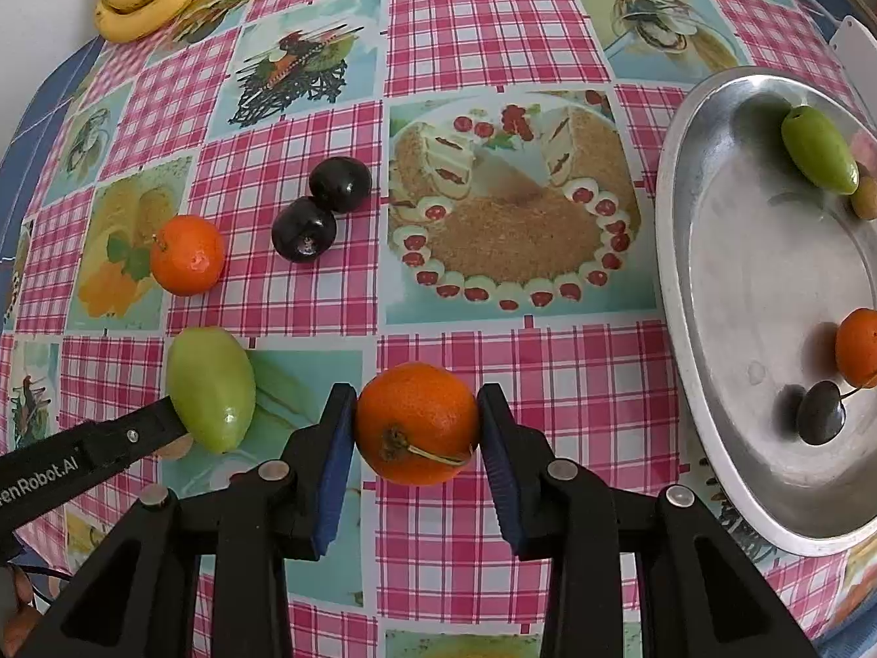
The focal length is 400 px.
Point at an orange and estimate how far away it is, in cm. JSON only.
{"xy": [416, 423], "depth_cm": 9.7}
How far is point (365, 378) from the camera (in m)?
0.158
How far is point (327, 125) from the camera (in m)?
0.198
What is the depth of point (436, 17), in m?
0.206
